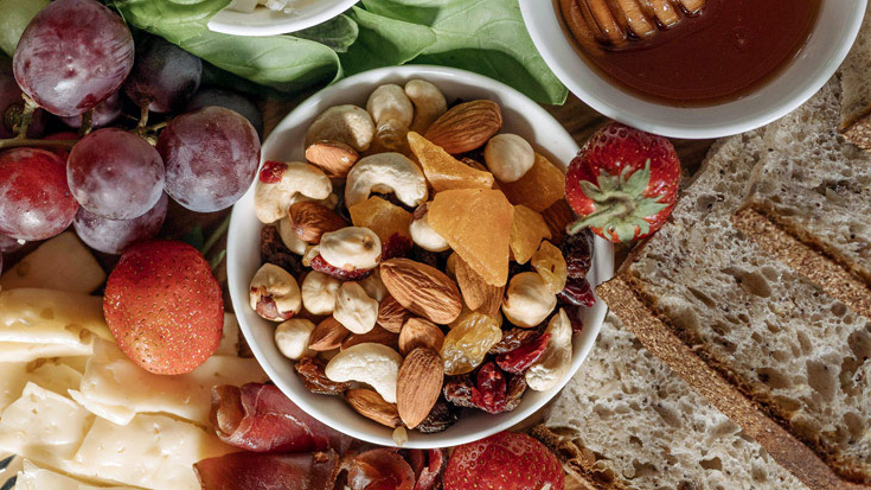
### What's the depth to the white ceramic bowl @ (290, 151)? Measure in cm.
36.1 centimetres

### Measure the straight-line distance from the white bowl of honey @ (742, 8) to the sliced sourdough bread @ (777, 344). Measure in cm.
10.6 centimetres

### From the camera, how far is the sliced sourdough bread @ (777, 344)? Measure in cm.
36.6 centimetres

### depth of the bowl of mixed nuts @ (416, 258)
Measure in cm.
34.4 centimetres

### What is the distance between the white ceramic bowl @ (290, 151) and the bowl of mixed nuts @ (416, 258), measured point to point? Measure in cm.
5.2 centimetres

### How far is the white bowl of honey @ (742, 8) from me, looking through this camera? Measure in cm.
34.0 centimetres

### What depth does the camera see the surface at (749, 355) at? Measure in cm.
36.4 centimetres

